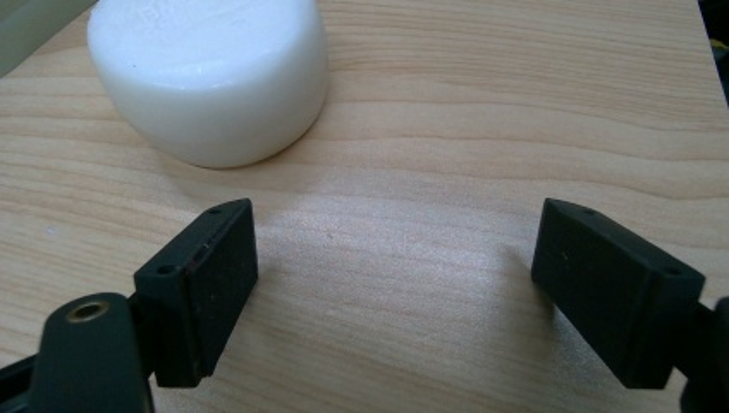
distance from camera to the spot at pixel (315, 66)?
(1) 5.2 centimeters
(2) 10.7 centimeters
2
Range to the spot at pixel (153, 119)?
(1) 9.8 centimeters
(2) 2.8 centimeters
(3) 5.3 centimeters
1
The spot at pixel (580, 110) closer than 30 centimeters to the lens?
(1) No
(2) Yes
2
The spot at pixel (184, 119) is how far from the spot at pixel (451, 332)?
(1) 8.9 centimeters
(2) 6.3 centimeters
1
